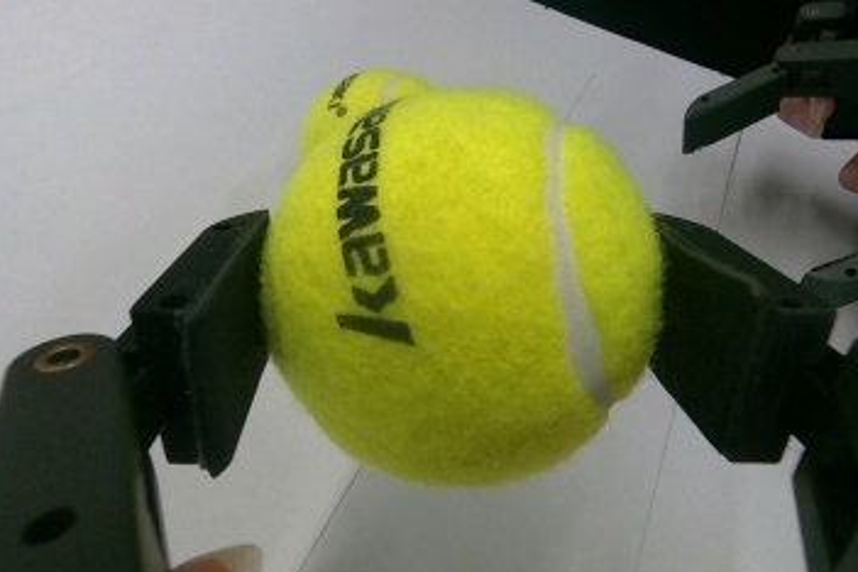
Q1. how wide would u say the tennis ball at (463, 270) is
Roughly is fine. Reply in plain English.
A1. I'd put it at 7 cm.

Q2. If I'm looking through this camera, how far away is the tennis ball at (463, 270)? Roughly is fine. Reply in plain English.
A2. It's 7 cm away.

